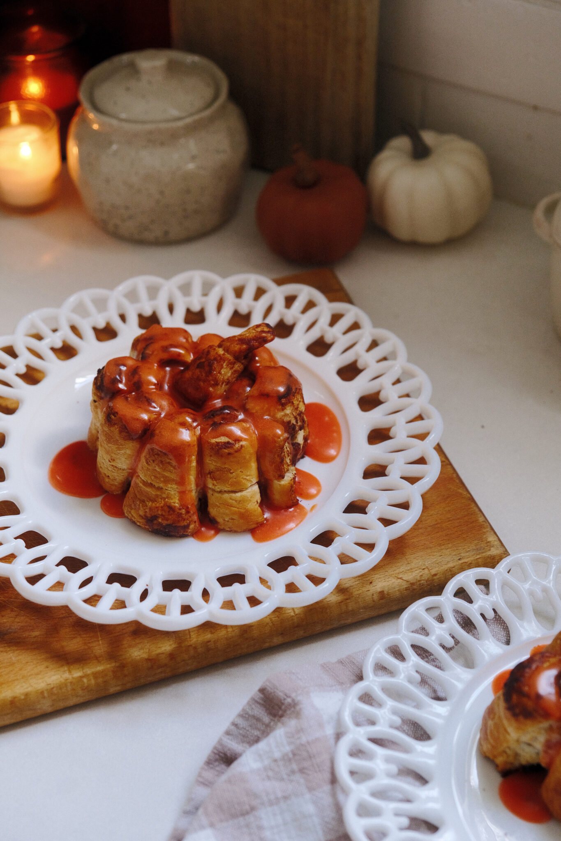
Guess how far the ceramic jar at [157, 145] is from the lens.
0.88 m, roughly.

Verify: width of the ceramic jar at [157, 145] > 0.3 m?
no

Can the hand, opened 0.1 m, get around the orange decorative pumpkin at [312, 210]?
yes

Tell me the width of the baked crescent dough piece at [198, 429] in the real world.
Best guess: 0.11 m.

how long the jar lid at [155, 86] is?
It comes to about 0.08 m.

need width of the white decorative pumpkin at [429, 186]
Probably around 0.09 m.

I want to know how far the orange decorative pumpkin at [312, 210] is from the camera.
Somewhere near 0.88 m.

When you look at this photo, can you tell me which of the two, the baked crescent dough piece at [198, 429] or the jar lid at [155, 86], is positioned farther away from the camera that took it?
The jar lid, I'd say.

